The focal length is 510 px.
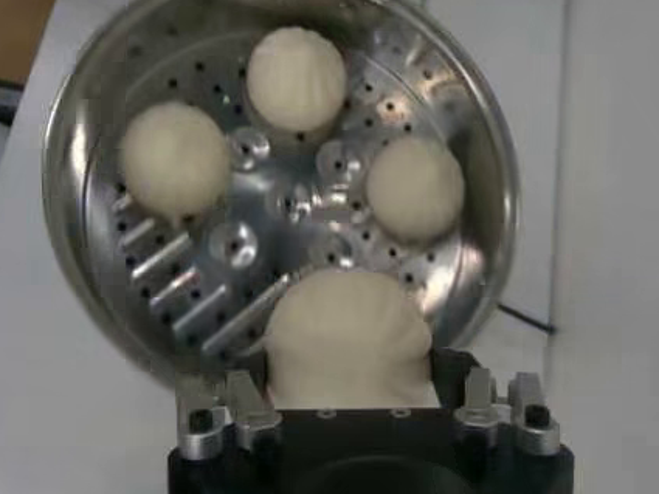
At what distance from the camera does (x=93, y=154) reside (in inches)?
13.61

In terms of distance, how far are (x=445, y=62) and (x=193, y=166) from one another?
0.192 meters

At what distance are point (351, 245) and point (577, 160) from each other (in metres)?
0.351

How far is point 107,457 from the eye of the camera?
45.6 cm

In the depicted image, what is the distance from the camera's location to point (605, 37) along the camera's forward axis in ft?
1.903

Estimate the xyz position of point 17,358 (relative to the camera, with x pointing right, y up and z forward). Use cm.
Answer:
(-28.4, -10.2, 46.2)

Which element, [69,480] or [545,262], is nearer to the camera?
[69,480]

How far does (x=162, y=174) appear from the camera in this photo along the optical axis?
322mm

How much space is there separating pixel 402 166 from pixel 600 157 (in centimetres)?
30.6

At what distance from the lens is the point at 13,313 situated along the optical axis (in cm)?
47.0

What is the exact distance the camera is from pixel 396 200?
0.364 meters

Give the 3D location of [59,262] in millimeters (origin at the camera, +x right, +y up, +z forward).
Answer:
(-144, -8, 270)

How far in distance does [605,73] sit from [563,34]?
0.117 meters

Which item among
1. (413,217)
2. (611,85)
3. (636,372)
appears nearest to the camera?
(413,217)

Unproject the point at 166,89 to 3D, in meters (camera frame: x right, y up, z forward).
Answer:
(-0.122, 0.118, 0.380)

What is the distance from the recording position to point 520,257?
575 millimetres

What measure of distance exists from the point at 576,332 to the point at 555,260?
3.56 inches

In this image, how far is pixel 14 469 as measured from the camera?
1.445 ft

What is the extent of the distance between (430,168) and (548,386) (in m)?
0.322

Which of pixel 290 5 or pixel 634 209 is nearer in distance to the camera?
pixel 290 5

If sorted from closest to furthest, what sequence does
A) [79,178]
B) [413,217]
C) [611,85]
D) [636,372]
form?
1. [79,178]
2. [413,217]
3. [636,372]
4. [611,85]

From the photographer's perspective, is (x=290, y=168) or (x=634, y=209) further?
(x=634, y=209)

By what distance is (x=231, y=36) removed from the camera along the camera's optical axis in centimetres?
39.0
